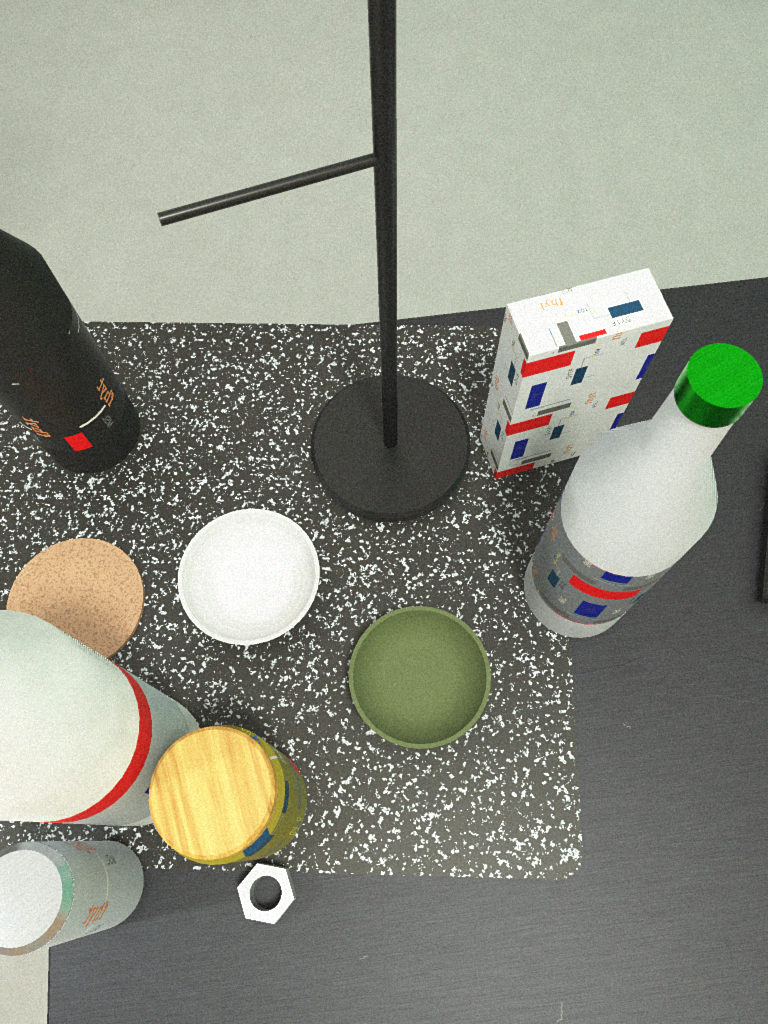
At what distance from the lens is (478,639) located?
0.572 meters

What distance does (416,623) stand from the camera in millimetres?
589

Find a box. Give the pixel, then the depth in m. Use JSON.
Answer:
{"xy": [569, 368], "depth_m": 0.508}

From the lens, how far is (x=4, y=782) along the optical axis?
12.99 inches

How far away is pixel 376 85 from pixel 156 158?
170.9 cm

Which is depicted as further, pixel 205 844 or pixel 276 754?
pixel 276 754

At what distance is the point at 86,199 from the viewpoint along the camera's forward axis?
1.803 metres

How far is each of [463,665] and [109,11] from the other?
2091mm

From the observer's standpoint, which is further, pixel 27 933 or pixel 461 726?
pixel 461 726

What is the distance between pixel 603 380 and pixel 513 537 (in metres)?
0.145

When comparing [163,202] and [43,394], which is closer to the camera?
[43,394]

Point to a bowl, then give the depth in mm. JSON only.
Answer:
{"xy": [248, 576], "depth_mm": 613}

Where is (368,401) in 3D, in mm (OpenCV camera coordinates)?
(-12, -88, 655)

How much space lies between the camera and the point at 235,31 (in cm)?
198.5

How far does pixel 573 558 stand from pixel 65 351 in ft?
1.122

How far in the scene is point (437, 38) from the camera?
196.6cm

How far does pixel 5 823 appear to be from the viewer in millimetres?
556

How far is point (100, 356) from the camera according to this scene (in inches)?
22.82

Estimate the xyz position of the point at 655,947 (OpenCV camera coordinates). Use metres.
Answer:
(0.173, 0.277, 0.525)
